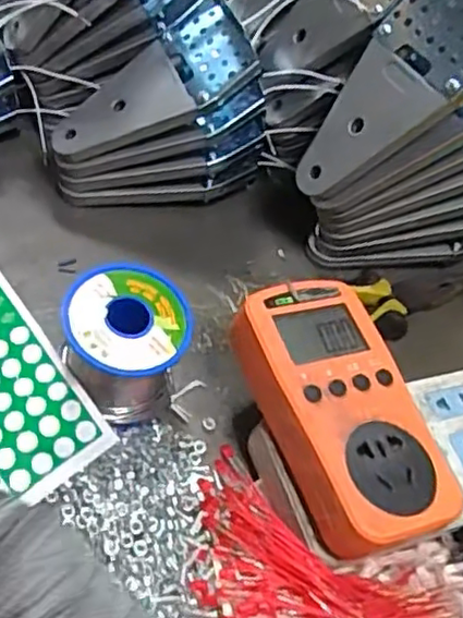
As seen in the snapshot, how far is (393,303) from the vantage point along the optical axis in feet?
1.504

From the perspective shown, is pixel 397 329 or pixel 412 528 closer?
pixel 412 528

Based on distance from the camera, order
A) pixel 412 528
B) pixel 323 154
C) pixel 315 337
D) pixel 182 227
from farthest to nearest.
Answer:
pixel 182 227 → pixel 323 154 → pixel 315 337 → pixel 412 528

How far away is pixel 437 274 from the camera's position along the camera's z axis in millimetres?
507

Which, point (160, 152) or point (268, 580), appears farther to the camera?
point (160, 152)

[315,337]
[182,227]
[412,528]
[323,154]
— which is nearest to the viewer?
[412,528]

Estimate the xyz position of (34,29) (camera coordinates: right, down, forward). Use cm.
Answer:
(-12.7, -18.1, 41.7)

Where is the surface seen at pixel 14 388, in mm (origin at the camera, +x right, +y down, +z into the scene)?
(-113, 41, 347)

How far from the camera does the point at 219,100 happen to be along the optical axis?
41.5 cm

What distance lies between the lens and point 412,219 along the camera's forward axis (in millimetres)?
462

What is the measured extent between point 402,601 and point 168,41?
34.5 centimetres

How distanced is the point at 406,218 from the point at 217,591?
261 millimetres

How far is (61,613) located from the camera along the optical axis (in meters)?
0.194

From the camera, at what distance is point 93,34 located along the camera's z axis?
0.427 metres

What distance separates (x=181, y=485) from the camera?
35.6cm

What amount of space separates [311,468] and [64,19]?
0.304m

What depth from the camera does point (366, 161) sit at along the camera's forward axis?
40.6 centimetres

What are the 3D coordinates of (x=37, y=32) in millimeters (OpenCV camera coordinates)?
(-126, -180, 418)

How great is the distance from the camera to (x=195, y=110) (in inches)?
16.23

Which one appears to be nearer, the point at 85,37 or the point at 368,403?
the point at 368,403

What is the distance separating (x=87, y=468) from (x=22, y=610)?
152 mm

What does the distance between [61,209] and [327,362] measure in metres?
0.219

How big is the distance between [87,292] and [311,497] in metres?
0.144
